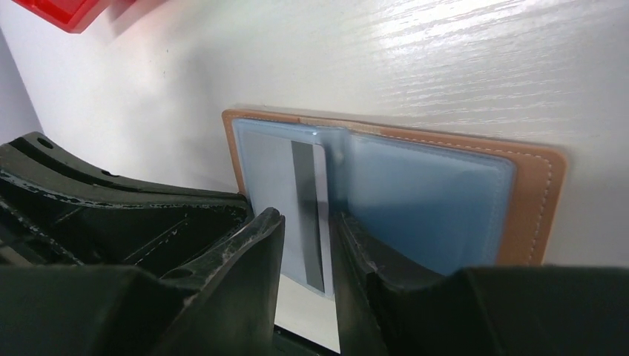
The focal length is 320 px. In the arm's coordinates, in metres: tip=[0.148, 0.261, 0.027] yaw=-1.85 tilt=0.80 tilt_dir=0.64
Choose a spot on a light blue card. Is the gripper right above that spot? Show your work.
Light blue card: at (279, 178)
Where the gripper would land: (315, 210)
Gap right in the image ≈ -0.025 m
Gap up in the image ≈ 0.010 m
Image right, in the arm's axes = (cos(yaw), sin(yaw)) = (cos(-1.85), sin(-1.85)) = (-0.276, -0.961)
Image up, in the arm's axes = (-sin(yaw), cos(yaw)) = (0.961, -0.276)
Move = gap right * image right + gap up * image up = -0.025 * (-0.276, -0.961) + 0.010 * (0.961, -0.276) = (0.017, 0.021) m
Goal = tip + move = (0.148, 0.261) + (0.017, 0.021) = (0.165, 0.282) m
Length of the move = sqrt(0.017^2 + 0.021^2) = 0.027 m
Lined up (within 0.02 m)? 0.027 >= 0.02, so no
